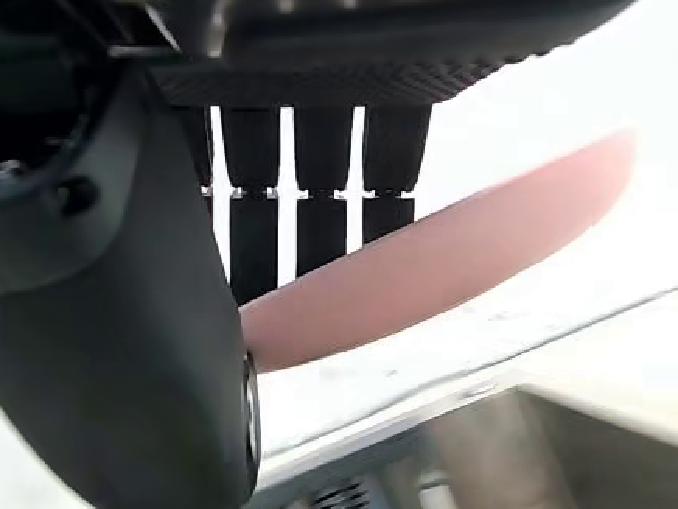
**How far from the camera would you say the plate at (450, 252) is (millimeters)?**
93 millimeters from the camera.

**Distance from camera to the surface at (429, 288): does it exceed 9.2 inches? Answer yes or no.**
No.

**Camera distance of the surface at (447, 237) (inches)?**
3.7 inches.

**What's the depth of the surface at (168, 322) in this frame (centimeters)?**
The camera is 5.6 centimeters from the surface at (168, 322).

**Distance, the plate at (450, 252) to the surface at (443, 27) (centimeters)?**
About 4.8 centimeters, straight-line.

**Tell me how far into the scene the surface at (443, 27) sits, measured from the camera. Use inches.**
That's 2.1 inches.

